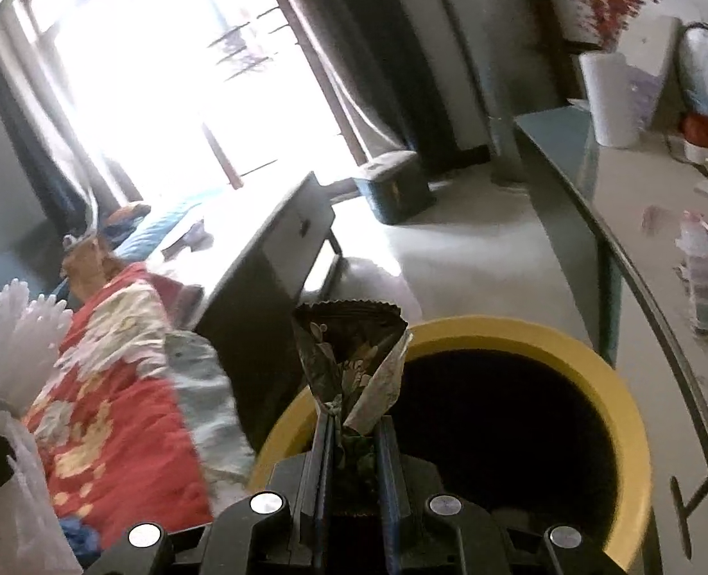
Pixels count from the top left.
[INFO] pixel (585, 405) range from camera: 0.224 m
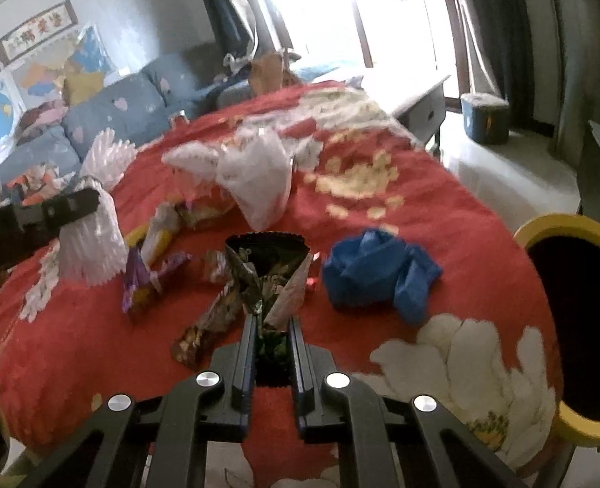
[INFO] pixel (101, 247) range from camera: 0.142 m
